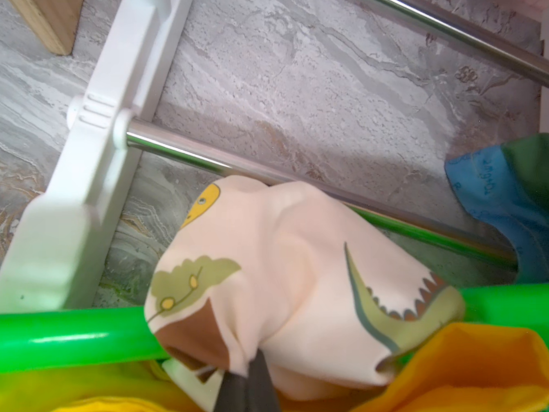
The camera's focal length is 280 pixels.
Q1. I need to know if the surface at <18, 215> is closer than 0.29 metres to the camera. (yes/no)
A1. yes

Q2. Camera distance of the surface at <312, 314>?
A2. 0.09 metres

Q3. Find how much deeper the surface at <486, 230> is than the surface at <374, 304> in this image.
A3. 0.16 metres

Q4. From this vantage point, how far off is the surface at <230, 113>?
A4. 0.20 metres

